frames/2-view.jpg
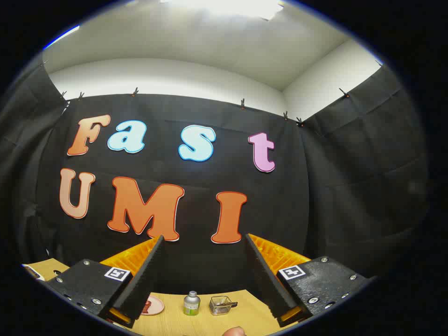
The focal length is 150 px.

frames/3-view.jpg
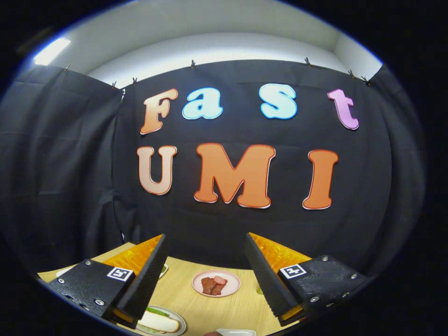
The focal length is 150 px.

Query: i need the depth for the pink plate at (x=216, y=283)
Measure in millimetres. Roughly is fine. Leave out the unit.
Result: 436
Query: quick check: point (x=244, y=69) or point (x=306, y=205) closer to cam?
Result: point (x=306, y=205)
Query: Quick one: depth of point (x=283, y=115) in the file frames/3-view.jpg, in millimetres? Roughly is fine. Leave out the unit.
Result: 672
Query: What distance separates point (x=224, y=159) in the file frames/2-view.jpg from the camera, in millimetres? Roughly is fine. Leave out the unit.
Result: 835
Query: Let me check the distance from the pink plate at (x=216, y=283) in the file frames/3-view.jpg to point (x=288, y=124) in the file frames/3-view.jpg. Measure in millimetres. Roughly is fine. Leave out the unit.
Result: 854
